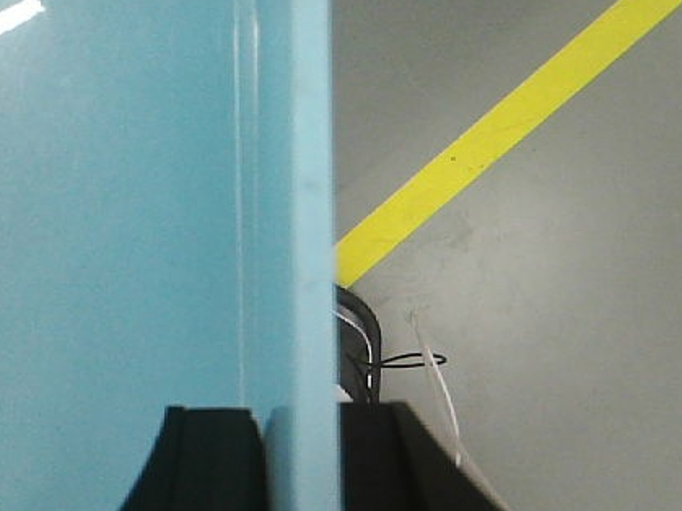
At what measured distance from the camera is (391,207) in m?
1.558

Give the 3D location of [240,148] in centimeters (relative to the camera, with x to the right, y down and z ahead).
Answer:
(-2.4, -2.6, 19.4)

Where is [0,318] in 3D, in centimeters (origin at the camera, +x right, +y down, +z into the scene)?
(-7.4, 1.4, 17.1)

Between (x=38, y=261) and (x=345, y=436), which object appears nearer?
(x=345, y=436)

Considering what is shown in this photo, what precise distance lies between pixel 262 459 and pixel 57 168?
3.75 inches

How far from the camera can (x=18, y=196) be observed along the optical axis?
0.171 metres

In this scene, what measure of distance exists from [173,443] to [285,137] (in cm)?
4.9

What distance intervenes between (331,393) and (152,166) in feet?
0.296

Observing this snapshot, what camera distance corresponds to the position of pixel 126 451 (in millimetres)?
189

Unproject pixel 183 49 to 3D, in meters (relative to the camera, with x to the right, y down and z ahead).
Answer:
(-0.035, -0.046, 0.177)

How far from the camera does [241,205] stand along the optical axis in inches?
7.59

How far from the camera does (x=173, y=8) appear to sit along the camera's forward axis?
176mm

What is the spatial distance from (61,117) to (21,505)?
0.087m

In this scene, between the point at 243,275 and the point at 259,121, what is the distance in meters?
0.040

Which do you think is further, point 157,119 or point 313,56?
point 157,119

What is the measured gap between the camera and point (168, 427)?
0.351ft

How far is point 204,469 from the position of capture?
0.098 m

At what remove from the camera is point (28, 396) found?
173 millimetres

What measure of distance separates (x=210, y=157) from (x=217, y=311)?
0.037 meters

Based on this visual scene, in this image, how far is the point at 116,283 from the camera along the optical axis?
174mm

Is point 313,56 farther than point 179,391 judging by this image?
No
